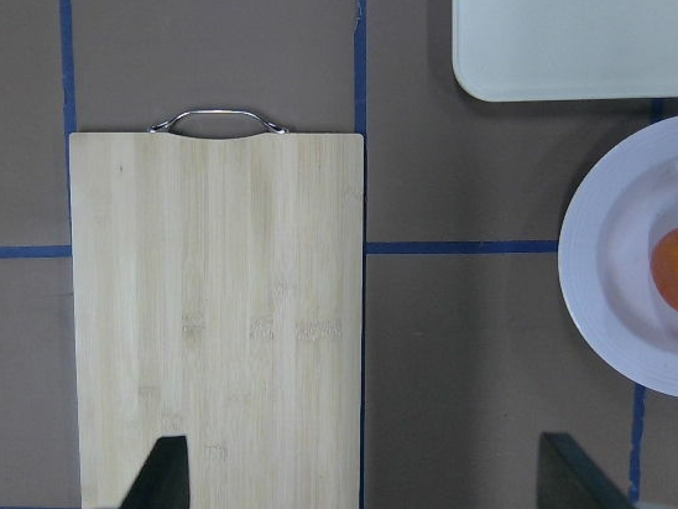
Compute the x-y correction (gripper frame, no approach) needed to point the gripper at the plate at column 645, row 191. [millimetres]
To center the plate at column 645, row 191 on the tool axis, the gripper moves 249 millimetres to the right and 65 millimetres up.
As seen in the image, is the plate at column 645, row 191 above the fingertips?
Yes.
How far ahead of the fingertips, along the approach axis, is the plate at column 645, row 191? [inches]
Projected onto the approach axis, the distance from the fingertips to the plate at column 645, row 191 comes to 12.1 inches.
